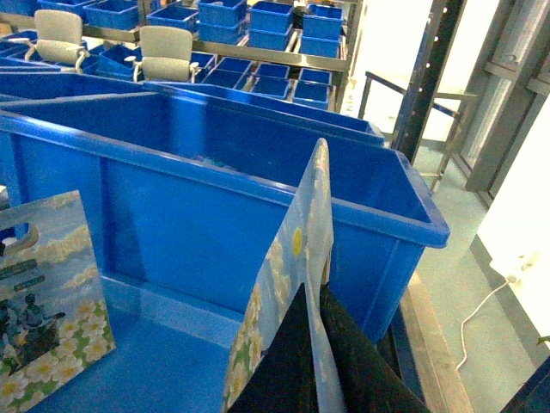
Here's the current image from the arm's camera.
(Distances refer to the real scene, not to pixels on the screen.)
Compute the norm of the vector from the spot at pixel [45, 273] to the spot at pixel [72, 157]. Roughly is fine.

5 inches

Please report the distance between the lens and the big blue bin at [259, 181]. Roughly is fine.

12 inches

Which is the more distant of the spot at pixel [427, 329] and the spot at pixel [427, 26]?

the spot at pixel [427, 26]

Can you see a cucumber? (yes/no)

no

